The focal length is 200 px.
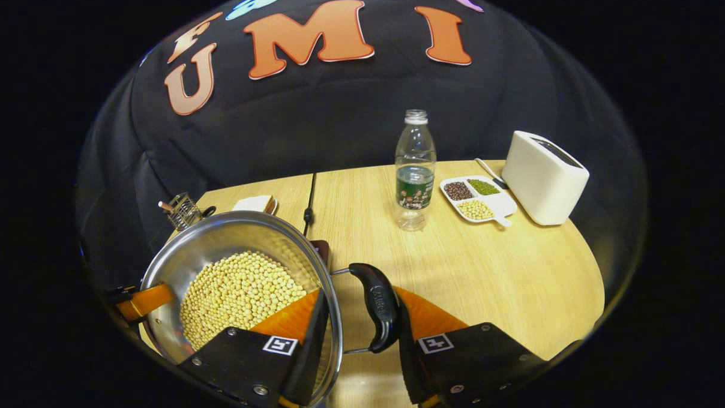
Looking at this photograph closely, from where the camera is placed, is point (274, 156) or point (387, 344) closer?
point (387, 344)

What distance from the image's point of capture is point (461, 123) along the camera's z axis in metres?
0.526

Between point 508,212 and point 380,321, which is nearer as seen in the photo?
point 380,321

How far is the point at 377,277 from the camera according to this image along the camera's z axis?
13.1 cm

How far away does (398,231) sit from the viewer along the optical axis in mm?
346

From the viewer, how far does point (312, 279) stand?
159 mm

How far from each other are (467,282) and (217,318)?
0.343m

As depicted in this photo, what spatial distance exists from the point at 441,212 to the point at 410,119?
0.225 metres

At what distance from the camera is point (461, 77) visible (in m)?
0.420

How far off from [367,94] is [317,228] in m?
0.427

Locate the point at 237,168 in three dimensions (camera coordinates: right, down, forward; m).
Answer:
(-0.434, -0.145, 0.560)

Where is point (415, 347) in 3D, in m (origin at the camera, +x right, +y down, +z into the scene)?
(0.025, 0.074, 0.062)

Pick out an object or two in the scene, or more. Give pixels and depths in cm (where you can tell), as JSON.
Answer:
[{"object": "cooktop", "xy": [321, 251]}, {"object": "black cable", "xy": [308, 210]}, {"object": "white toaster", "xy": [543, 176]}, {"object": "pot", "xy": [210, 245], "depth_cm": 18.9}, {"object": "water bottle", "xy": [415, 167]}]

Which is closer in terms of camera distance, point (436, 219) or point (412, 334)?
point (412, 334)

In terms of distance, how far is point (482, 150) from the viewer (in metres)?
0.581

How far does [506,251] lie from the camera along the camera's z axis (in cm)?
26.5

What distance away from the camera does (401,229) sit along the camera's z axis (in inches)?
13.69

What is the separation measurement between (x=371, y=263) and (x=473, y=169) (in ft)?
1.421
